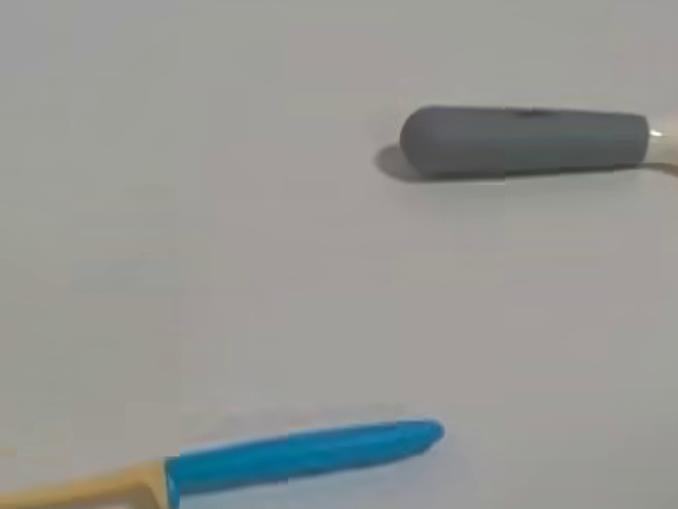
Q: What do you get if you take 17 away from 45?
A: 28
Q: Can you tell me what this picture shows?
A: A grey handle with a metal end and a blue and yellow item, both partly out of frame, lie on a plain pale surface.
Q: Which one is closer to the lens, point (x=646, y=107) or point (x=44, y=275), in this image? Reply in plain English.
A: Of point (x=44, y=275) and point (x=646, y=107), the one nearer the lens is point (x=44, y=275).
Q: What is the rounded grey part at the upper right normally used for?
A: Gripping a tool or utensil
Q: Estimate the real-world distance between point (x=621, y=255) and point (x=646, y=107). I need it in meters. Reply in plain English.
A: The Euclidean distance from point (x=621, y=255) to point (x=646, y=107) measures 0.087 m.
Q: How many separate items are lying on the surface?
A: Two
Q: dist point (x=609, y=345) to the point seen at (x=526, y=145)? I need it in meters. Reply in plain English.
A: The vector from point (x=609, y=345) to the point seen at (x=526, y=145) has a length of 0.085 m.
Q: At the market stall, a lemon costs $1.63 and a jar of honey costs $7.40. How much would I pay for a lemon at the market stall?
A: $1.63
